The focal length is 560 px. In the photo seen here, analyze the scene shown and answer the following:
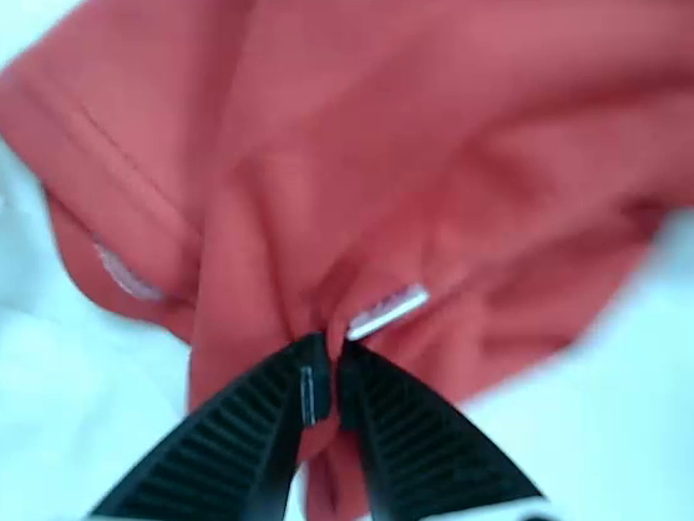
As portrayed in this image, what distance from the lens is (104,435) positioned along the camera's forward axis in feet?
0.547

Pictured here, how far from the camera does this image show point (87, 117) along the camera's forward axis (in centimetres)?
13.2

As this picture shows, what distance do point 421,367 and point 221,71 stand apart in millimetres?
85

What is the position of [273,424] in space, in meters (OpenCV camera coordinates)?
(-0.013, 0.029, 0.101)

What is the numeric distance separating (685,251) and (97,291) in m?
0.151

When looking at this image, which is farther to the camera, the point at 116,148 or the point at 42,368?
the point at 42,368

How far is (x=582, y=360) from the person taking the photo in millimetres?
153

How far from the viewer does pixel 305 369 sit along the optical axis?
0.388 ft

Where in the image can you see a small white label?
(386, 310)

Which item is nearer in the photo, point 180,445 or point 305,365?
point 180,445

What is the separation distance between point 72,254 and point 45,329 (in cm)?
3.2

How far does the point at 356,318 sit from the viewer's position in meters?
0.133

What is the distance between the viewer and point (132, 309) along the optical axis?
145 mm

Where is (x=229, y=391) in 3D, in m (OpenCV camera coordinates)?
(-0.022, 0.025, 0.107)

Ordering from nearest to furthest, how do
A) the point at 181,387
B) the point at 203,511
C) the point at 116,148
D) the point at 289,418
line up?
the point at 203,511
the point at 289,418
the point at 116,148
the point at 181,387

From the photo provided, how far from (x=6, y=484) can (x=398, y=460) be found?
14.0 cm

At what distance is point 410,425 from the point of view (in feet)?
0.329

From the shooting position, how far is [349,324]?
133mm
